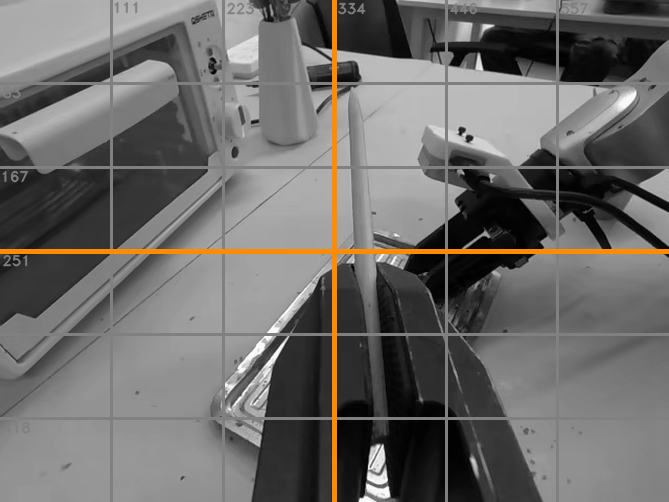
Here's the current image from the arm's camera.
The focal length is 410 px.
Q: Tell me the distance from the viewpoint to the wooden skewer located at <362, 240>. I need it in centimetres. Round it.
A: 10 centimetres.
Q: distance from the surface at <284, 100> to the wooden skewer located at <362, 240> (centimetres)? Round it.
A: 47 centimetres.
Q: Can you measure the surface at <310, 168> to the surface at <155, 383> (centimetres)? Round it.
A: 31 centimetres.
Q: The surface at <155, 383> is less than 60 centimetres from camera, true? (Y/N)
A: Y.
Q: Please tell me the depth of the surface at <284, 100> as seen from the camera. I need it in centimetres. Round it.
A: 52 centimetres.
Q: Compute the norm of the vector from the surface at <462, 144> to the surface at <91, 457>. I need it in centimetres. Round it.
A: 30 centimetres.
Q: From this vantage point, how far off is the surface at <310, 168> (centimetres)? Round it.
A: 50 centimetres.
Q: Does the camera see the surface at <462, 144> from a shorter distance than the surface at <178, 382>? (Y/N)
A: Y.
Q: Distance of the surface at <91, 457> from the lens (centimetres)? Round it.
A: 25 centimetres.
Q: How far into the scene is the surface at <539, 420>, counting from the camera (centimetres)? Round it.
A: 25 centimetres.
